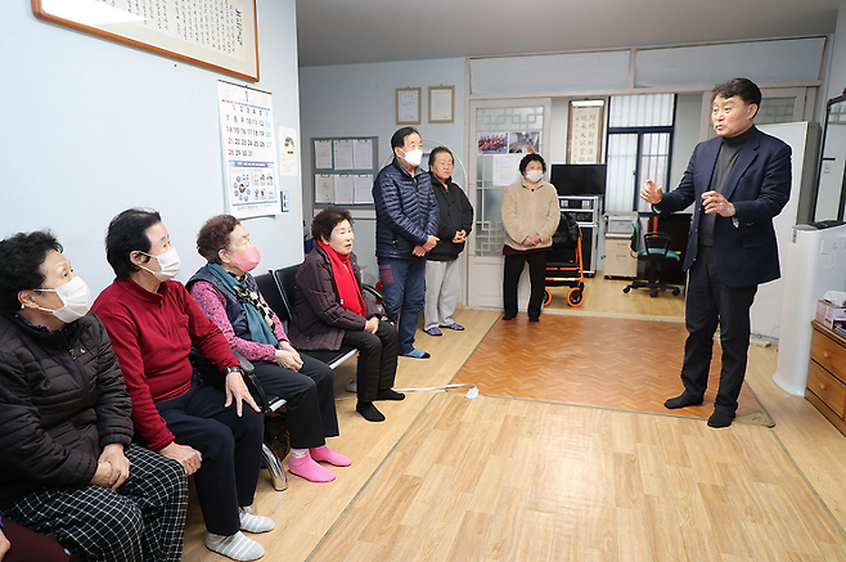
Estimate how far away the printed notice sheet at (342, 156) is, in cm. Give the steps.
Edge pixels: (342, 139), (343, 170)
Physical size ≈ 34.3 cm
Apparent size = √((343 − 342)² + (170 − 139)²) = 31 px
Focal length ≈ 550 px
Depth = focal length × physical size / apparent size = 550 × 34.3 / 31 = 608.5 cm
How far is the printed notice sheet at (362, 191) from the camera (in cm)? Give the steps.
Edge pixels: (363, 174), (363, 204)
Physical size ≈ 33.4 cm
Apparent size = 204 − 174 = 30 px
Depth = focal length × physical size / apparent size = 550 × 33.4 / 30 = 612.3 cm
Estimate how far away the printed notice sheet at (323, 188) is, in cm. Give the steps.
Edge pixels: (324, 174), (324, 204)
Physical size ≈ 34.2 cm
Apparent size = 204 − 174 = 30 px
Depth = focal length × physical size / apparent size = 550 × 34.2 / 30 = 627.0 cm
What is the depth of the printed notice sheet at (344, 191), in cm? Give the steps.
Edge pixels: (343, 174), (343, 204)
Physical size ≈ 34.2 cm
Apparent size = 204 − 174 = 30 px
Depth = focal length × physical size / apparent size = 550 × 34.2 / 30 = 627.0 cm
